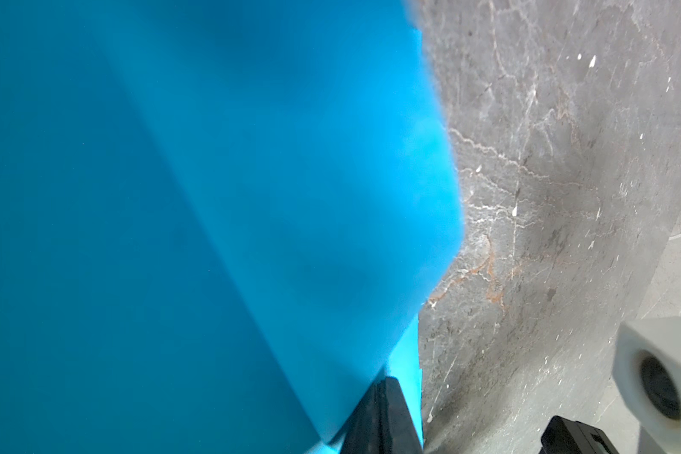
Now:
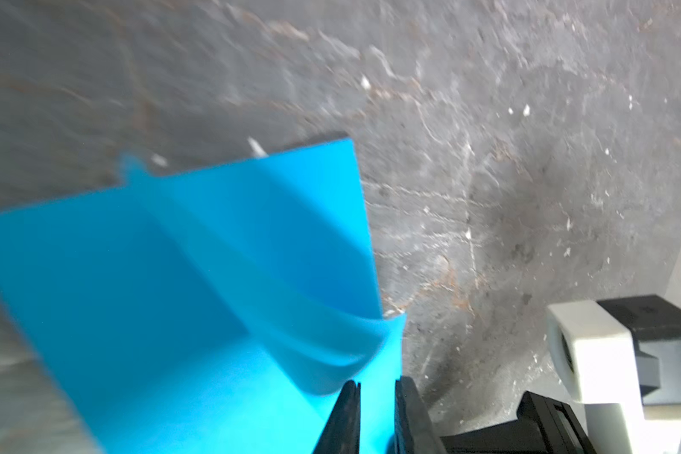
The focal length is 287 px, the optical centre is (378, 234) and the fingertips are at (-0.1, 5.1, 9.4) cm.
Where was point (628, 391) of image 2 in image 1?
out of view
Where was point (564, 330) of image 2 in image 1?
[666, 360]
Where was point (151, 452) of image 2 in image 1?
out of view
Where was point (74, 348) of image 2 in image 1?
out of view
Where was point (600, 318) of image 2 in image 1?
out of view
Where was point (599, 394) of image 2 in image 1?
out of view
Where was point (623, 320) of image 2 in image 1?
out of view
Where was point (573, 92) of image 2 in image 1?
[632, 54]
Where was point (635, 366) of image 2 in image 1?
out of view
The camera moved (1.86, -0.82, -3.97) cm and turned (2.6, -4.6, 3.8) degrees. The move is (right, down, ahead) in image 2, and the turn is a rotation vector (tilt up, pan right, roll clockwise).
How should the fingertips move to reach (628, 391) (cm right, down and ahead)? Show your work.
Match in image 1: out of view, so can't triangulate
Depth by eye ≈ 10.5 cm
Right of the camera ≈ 9.2 cm
Down from the camera ≈ 5.4 cm
From the fingertips = (right, down, depth) - fingertips = (9.2, 5.4, 10.5) - (-0.1, 5.1, 9.4) = (9.3, 0.3, 1.1) cm
Between the fingers? no
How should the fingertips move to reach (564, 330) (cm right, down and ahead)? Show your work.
Match in image 1: (666, 360)
Lens distortion: small
Corrected for the turn = (666, 360) rotated by (-2.6, 4.6, -3.8) degrees = (733, 366)
Shift in x = 733 - 564 = 169 px
Pixels from centre = 733 - 378 = 355 px
Depth = (focal length · move right - pixels from centre · move ahead) / shift = (287 · 1.86 - 355 · (-3.97)) / 169 = (533.82 - (-1409.35)) / 169 = 1943.17 / 169 = 11.5 cm
Right of the camera ≈ 7.5 cm
Down from the camera ≈ 3.6 cm
From the fingertips = (right, down, depth) - fingertips = (7.5, 3.6, 11.5) - (-0.1, 5.1, 9.4) = (7.6, -1.5, 2.1) cm
Between the fingers? no
